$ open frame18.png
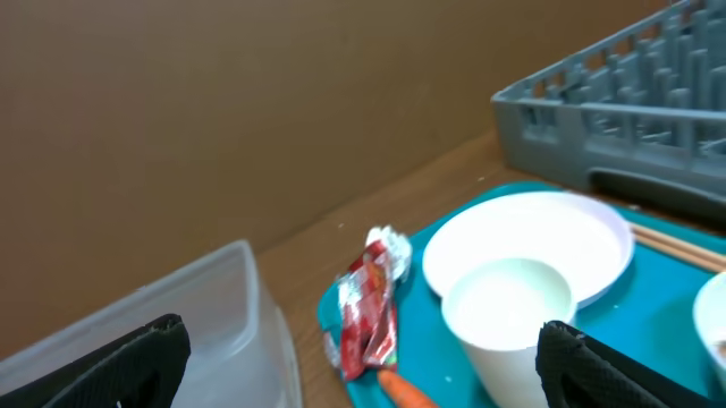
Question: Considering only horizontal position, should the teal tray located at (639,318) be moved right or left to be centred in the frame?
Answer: Left.

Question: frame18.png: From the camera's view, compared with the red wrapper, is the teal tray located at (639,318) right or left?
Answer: Right.

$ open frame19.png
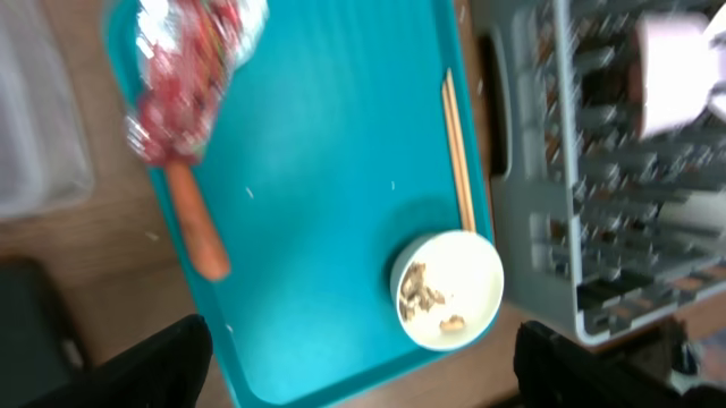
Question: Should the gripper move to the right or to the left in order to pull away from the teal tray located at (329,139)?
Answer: Right.

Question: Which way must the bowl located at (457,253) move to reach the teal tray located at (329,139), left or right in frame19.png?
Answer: Left.

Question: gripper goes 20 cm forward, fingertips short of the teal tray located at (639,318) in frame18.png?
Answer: Nope.

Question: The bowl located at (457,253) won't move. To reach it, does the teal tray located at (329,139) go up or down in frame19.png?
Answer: Down.

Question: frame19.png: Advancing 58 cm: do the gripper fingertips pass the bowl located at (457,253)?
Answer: Yep.

